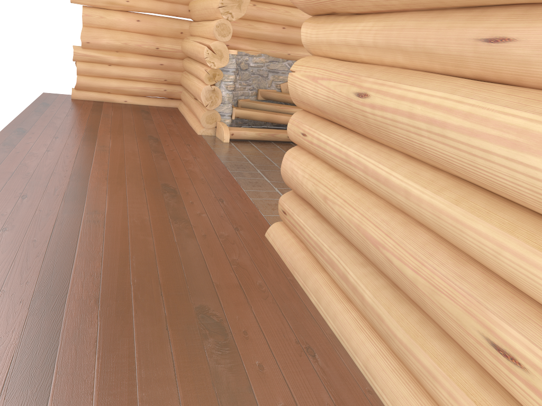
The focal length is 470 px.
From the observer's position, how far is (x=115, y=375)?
93.4 inches

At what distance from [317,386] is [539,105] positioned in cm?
169

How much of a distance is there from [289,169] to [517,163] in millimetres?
2382

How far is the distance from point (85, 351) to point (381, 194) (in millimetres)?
1842

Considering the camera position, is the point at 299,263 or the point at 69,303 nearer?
the point at 69,303

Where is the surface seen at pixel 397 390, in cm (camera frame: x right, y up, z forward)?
(64, -95, 237)

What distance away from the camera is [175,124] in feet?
29.7

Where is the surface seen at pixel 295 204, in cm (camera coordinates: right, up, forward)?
(21, -2, 398)

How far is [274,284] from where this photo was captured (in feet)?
11.4

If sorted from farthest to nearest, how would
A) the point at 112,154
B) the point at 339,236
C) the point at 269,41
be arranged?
the point at 269,41
the point at 112,154
the point at 339,236

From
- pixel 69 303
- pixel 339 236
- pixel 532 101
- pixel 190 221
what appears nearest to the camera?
pixel 532 101

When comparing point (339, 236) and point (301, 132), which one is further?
point (301, 132)

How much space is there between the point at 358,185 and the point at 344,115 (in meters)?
0.47

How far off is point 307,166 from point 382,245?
4.22 feet

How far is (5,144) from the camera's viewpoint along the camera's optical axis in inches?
245

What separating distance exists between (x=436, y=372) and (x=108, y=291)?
81.8 inches

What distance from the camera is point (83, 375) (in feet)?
7.69

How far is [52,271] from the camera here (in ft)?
10.7

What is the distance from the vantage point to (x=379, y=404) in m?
2.40

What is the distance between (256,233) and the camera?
436 centimetres

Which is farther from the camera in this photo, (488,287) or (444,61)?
(444,61)

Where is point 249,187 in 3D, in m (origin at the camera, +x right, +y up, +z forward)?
(-0.26, 0.19, 5.72)

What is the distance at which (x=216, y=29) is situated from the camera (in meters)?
7.71
